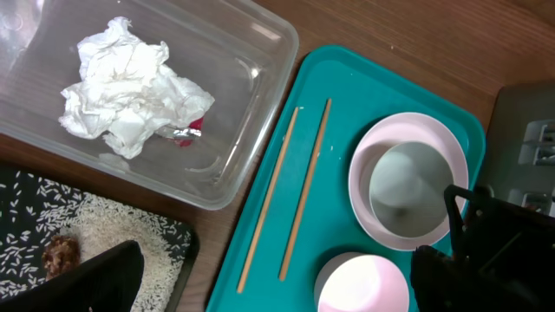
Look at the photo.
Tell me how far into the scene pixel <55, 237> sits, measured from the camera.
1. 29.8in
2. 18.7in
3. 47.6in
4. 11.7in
4
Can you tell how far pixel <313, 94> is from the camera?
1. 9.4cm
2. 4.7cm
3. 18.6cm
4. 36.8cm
4
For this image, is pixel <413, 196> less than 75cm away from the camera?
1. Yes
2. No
1
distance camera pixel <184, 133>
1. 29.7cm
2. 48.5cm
1
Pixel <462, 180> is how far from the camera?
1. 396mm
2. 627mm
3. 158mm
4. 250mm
1
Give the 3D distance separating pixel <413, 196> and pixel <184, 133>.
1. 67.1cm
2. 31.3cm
2
